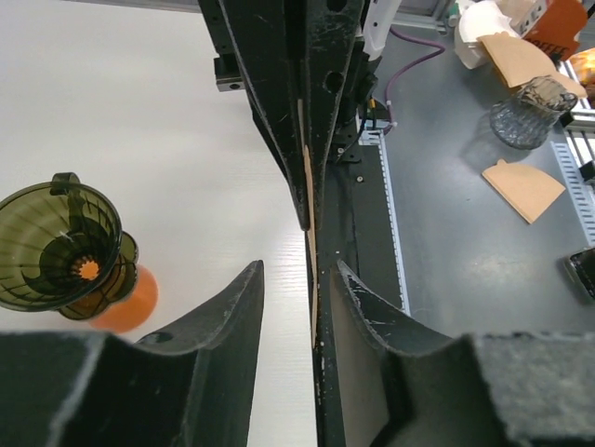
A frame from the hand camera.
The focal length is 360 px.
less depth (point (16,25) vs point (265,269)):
point (265,269)
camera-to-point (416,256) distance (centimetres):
54.3
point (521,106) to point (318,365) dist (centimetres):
54.7
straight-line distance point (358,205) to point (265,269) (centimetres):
17.6
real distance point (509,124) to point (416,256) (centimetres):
31.8
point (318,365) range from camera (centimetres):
46.3
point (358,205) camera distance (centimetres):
56.2
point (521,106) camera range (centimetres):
61.9
